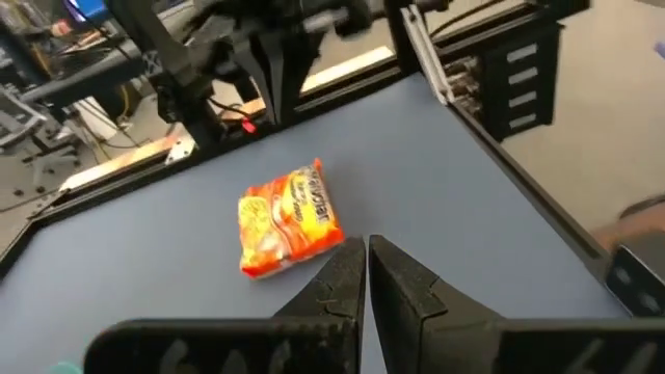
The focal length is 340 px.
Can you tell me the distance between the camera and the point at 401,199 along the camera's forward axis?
353mm

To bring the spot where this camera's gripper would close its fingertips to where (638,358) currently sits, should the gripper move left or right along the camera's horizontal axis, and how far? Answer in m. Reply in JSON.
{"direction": "right", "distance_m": 0.023}

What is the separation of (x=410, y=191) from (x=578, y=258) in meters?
0.16

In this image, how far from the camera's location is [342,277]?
0.243 ft

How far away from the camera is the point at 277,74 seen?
302 millimetres

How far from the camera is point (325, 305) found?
6.2 cm

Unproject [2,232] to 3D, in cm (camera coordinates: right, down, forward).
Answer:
(-278.0, 35.2, 278.7)

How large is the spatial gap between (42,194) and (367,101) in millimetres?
3846

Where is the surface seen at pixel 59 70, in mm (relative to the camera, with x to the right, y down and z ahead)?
(-759, -330, 916)

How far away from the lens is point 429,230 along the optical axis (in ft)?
1.03

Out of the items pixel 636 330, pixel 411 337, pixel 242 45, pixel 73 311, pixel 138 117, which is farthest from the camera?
pixel 138 117

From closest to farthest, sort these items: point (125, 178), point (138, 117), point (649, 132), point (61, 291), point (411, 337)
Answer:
point (411, 337) → point (61, 291) → point (125, 178) → point (649, 132) → point (138, 117)

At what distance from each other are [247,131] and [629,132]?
1385 millimetres

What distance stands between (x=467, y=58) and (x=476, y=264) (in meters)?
0.38

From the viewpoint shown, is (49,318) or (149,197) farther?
(149,197)

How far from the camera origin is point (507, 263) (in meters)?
0.27

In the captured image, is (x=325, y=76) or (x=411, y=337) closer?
(x=411, y=337)

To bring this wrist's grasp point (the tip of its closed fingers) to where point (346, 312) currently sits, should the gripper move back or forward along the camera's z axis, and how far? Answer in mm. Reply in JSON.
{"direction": "back", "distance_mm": 50}

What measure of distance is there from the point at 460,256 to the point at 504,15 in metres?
0.45

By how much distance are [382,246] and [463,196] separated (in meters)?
0.26

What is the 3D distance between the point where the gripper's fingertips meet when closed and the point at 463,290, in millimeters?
186

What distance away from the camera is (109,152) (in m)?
3.29

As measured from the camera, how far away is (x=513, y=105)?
0.58 metres

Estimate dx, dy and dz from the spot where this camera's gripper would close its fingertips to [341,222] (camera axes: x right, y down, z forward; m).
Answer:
(-0.004, 0.016, 0.251)

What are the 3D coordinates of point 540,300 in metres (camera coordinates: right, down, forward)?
(0.145, 0.078, 0.236)

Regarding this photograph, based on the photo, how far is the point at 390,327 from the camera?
3.06 inches

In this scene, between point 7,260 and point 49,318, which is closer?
point 49,318
